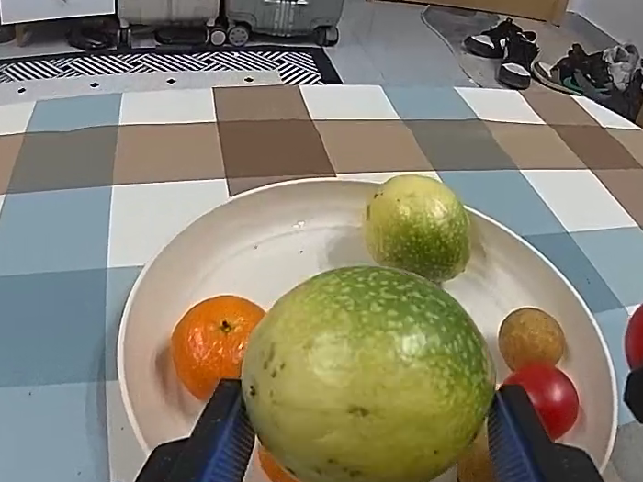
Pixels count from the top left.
In this picture, the green fruit seen at 367,374 is positioned, with respect to the white plate seen at 265,241, to the right.
To get the red tomato seen at 551,394 to the position of the white plate seen at 265,241, move it in camera terms 5.2 in to the left, 2.6 in up and 2.8 in forward.
the green fruit seen at 367,374 is the destination; in depth from the camera, the white plate seen at 265,241 goes closer
Sliding the green fruit seen at 367,374 over to the white plate seen at 265,241 would move it in the image in this vertical direction: up.
